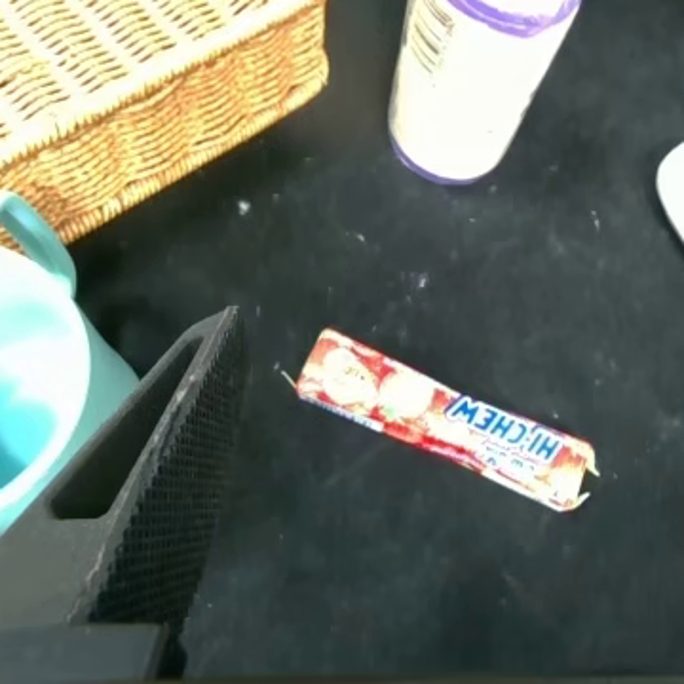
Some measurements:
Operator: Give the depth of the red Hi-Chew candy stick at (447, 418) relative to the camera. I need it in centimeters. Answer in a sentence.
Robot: In this image, the depth of the red Hi-Chew candy stick at (447, 418) is roughly 25.2 centimetres.
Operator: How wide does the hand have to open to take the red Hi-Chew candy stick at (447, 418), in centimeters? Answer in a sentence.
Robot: Width-wise, the red Hi-Chew candy stick at (447, 418) comes in at 2.6 centimetres.
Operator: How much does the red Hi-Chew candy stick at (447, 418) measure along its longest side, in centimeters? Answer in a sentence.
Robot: In real life, the red Hi-Chew candy stick at (447, 418) is about 12.5 centimetres long.
